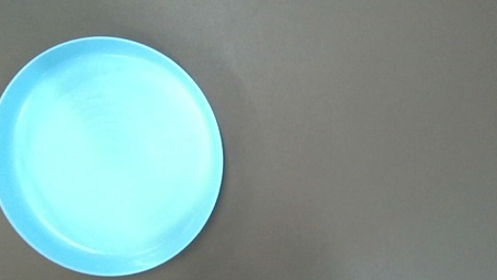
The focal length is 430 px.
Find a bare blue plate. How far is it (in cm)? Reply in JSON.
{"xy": [106, 171], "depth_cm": 34.9}
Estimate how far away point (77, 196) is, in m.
0.353
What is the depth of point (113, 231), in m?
0.354
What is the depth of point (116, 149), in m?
0.347
